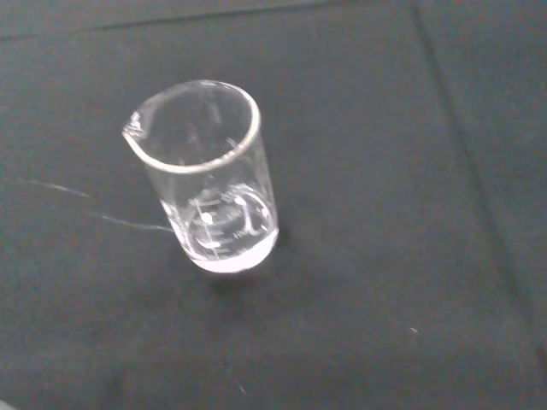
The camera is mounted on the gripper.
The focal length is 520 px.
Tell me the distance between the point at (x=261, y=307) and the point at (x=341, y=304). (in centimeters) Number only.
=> 4.7
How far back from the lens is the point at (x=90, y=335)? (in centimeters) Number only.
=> 31.2
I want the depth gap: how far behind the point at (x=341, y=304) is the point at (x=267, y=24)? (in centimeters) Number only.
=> 19.4
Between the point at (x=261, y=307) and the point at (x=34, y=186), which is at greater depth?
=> point at (x=34, y=186)
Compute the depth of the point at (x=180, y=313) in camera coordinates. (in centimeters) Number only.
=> 31.4
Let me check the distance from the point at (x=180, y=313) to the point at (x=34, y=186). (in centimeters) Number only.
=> 17.1
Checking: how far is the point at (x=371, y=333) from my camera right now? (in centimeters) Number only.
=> 29.1
